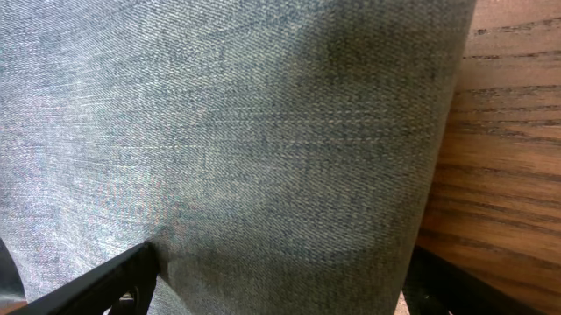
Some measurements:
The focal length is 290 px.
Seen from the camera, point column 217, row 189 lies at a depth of 3 inches.
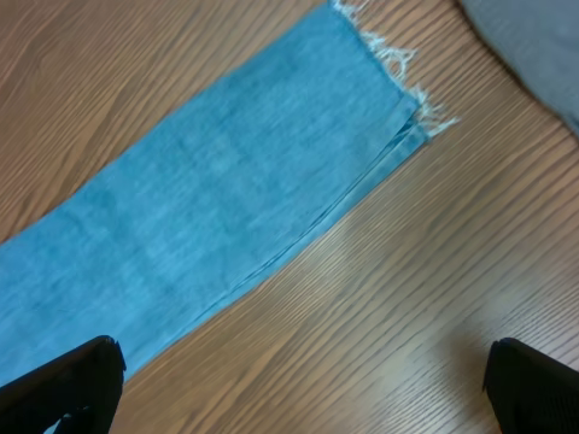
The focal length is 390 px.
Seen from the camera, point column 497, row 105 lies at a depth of 12 inches.
